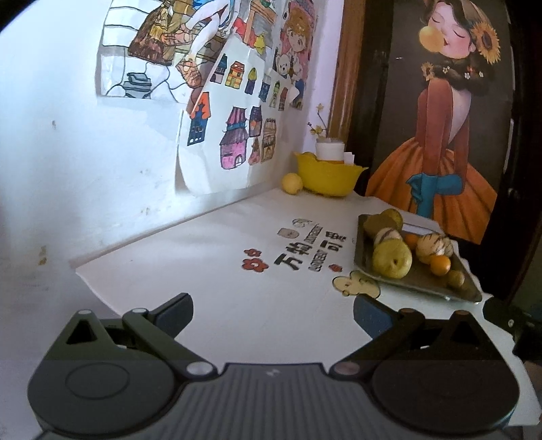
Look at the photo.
What is the distance between the camera and the white table seen at (237,305)? No need to be exact.
=> 220 millimeters.
How far away from the viewer does the spot at (278,40) sit? No need to be exact.
=> 432 millimeters.
Report the depth value at the spot at (132,190). No need to be exact.
=> 260 millimeters.
Say the depth of the spot at (450,291). No need to be exact.
=> 267 millimeters.
What's the depth to the spot at (406,272)? No need to be exact.
=> 277 millimeters.
Estimate how far from the lens the spot at (257,78) is. No need to be exact.
=> 401 millimeters.
